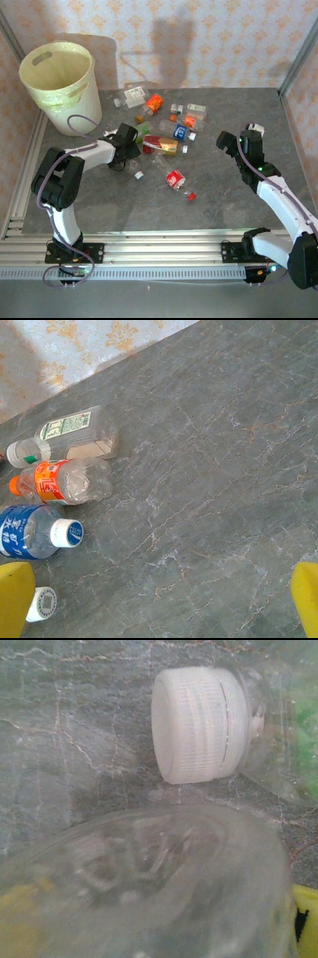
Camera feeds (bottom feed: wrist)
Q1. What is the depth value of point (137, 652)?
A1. Around 103 mm

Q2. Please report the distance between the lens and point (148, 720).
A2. Around 104 mm

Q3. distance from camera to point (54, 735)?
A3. Around 97 mm

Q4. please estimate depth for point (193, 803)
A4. Around 107 mm

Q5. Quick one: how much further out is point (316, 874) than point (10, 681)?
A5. Around 23 mm

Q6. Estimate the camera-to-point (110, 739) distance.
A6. Around 101 mm

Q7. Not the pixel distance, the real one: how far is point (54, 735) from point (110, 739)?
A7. Around 21 mm

